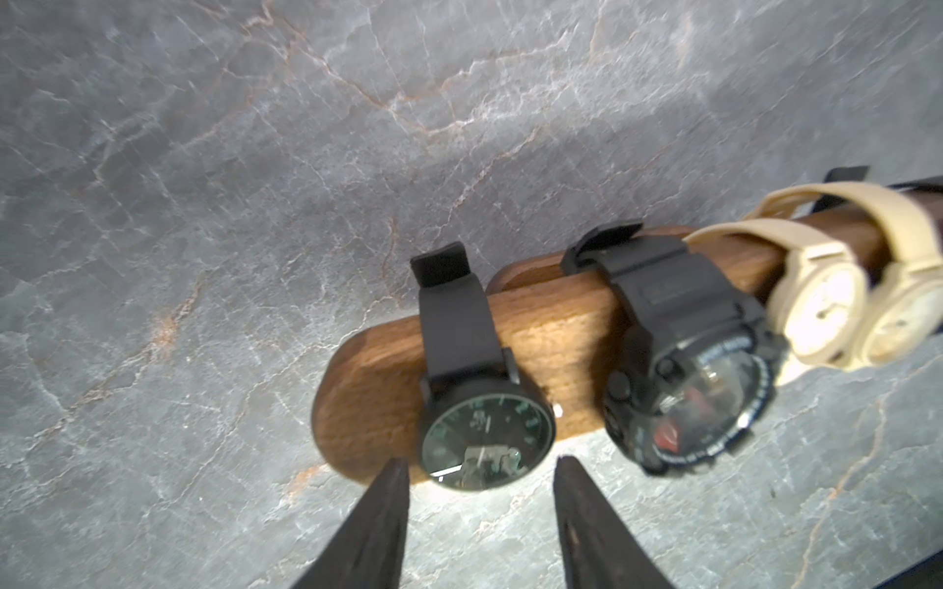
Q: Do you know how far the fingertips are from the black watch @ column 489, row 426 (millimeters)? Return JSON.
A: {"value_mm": 18}
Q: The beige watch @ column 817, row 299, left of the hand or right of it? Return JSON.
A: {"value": "right"}
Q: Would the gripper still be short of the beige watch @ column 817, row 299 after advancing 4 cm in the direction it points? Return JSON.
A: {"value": false}
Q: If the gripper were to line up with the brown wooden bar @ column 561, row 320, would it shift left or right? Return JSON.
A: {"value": "right"}
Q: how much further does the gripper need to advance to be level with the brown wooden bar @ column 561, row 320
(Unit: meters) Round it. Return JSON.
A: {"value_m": 0.02}
